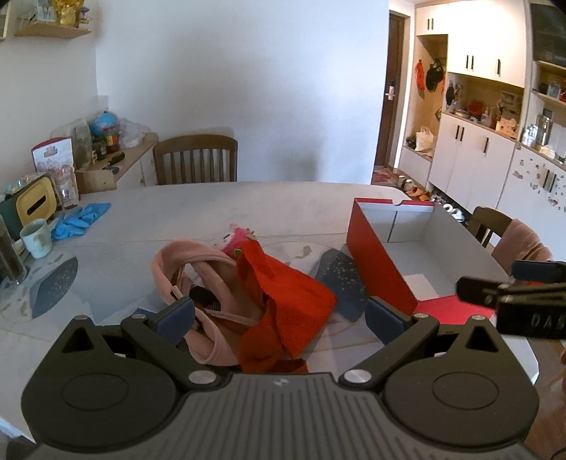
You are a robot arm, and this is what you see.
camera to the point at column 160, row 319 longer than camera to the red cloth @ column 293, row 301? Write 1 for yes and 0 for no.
0
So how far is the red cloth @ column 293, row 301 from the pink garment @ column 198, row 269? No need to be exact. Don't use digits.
sixteen centimetres
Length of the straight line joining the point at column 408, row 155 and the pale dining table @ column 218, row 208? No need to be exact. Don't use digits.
two hundred ninety centimetres
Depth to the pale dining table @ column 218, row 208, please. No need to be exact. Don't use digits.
sixty-six centimetres
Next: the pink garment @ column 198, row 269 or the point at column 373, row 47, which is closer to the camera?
the pink garment @ column 198, row 269
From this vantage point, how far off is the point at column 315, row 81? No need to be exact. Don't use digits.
one hundred twenty-three centimetres
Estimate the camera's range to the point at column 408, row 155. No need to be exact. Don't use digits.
two hundred eighty-three centimetres
